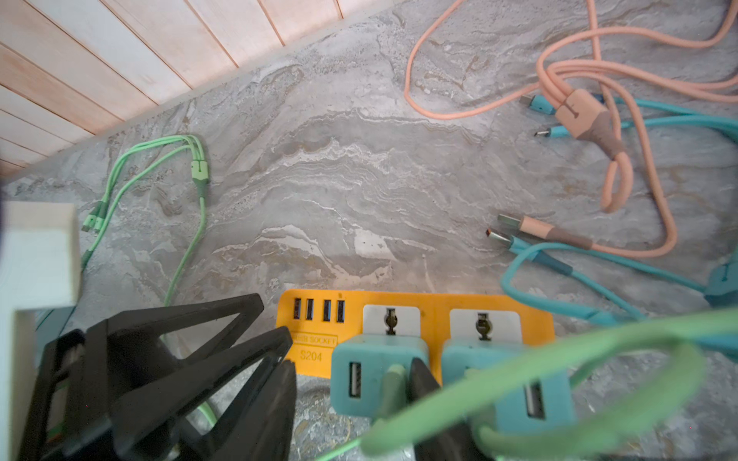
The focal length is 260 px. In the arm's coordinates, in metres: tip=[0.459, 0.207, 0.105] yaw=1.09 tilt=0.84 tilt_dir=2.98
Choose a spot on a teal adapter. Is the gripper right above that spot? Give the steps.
Teal adapter: at (379, 355)
Where the gripper would land: (360, 371)
Offset right in the picture: about 0.008 m
Offset up in the picture: about 0.006 m
Picture right, in the arm's axes = (cos(yaw), sin(yaw)) = (cos(1.09), sin(1.09)) = (0.462, 0.887)
Picture up, in the arm's axes = (-sin(yaw), cos(yaw)) = (-0.887, 0.462)
Move = offset right * picture right + offset up * picture up = 0.008 * (0.462, 0.887) + 0.006 * (-0.887, 0.462) = (-0.002, 0.010) m
Goal = tip + move = (0.459, 0.207) + (-0.002, 0.010) = (0.457, 0.217) m
Distance to move = sqrt((-0.002)^2 + 0.010^2) = 0.010 m
Lined up (within 0.02 m)? 0.010 < 0.02, so yes
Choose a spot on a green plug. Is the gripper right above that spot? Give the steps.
Green plug: at (393, 379)
Where the gripper would land: (360, 371)
Offset right in the picture: about 0.015 m
Offset up in the picture: about 0.000 m
Picture right, in the arm's axes = (cos(yaw), sin(yaw)) = (cos(1.09), sin(1.09)) = (0.462, 0.887)
Picture up, in the arm's axes = (-sin(yaw), cos(yaw)) = (-0.887, 0.462)
Move = offset right * picture right + offset up * picture up = 0.015 * (0.462, 0.887) + 0.000 * (-0.887, 0.462) = (0.007, 0.013) m
Goal = tip + move = (0.459, 0.207) + (0.007, 0.013) = (0.466, 0.220) m
Distance to move = sqrt(0.007^2 + 0.013^2) = 0.015 m
Lined up (within 0.02 m)? 0.015 < 0.02, so yes
